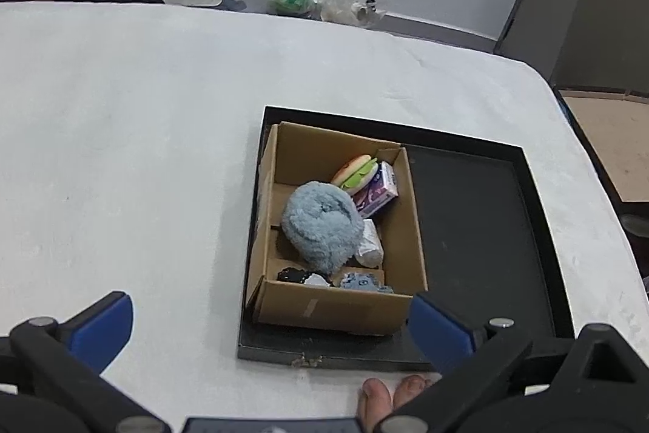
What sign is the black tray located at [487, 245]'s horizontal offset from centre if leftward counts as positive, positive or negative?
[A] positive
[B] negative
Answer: B
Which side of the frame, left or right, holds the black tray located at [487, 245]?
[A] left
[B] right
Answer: B
